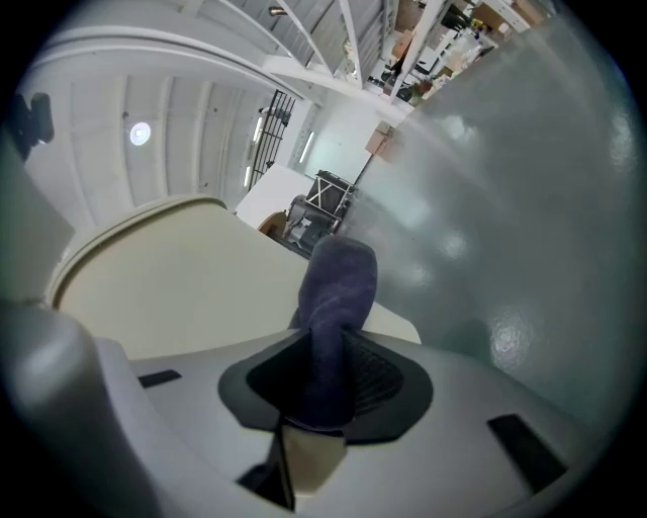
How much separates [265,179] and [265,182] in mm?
76

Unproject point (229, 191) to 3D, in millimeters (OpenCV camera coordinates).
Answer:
(-4999, -3285, 6993)

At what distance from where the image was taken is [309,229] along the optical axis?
231.3 cm

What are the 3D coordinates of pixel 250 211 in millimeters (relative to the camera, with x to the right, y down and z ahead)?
(-2135, -1203, 4051)

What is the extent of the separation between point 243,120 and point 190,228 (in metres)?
8.106

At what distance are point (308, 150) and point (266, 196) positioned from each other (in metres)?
2.764

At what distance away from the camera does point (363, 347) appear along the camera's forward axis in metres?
0.075

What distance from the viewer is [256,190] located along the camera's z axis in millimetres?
3641

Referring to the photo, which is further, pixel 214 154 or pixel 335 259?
pixel 214 154

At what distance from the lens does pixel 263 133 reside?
4104mm

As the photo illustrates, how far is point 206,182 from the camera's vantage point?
5340mm

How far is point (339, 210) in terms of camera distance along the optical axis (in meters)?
2.970

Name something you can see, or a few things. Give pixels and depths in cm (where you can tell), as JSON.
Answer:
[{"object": "dark cloth", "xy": [340, 288], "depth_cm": 11.1}, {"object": "trash bin", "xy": [171, 272]}]

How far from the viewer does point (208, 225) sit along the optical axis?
153 millimetres

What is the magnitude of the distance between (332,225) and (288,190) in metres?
1.518

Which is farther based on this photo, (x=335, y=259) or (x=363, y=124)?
(x=363, y=124)

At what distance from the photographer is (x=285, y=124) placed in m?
3.856

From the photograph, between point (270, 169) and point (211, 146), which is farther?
point (211, 146)
